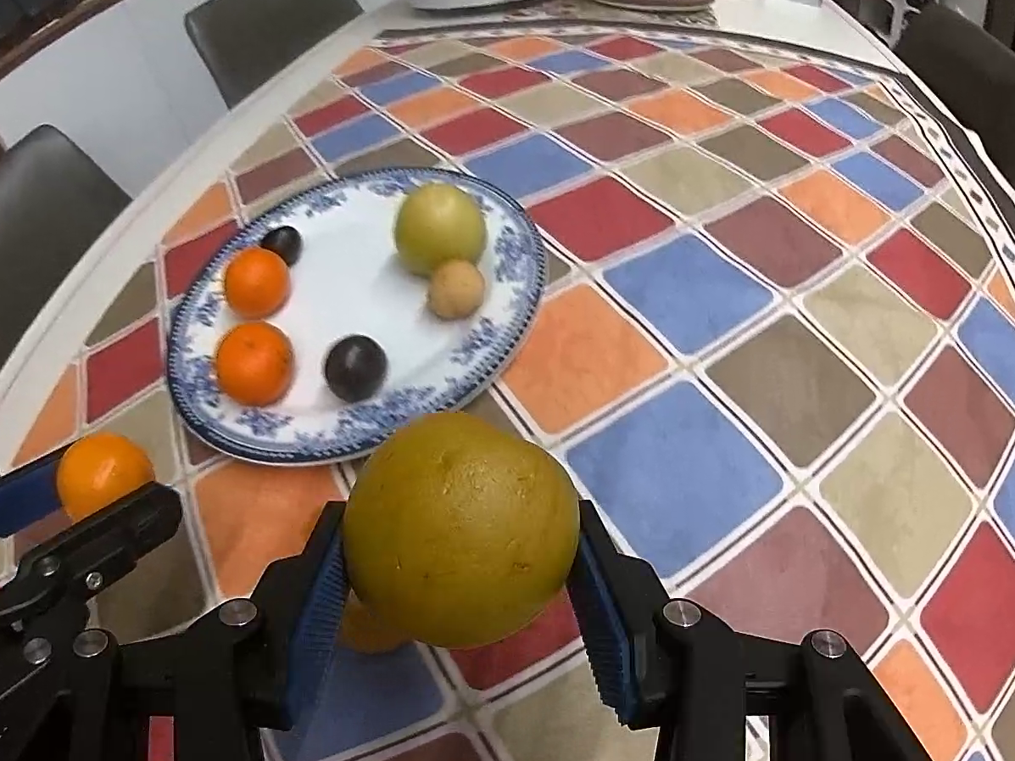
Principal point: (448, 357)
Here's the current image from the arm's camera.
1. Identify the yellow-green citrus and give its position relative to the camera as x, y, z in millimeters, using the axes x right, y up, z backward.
[0, -27, -90]
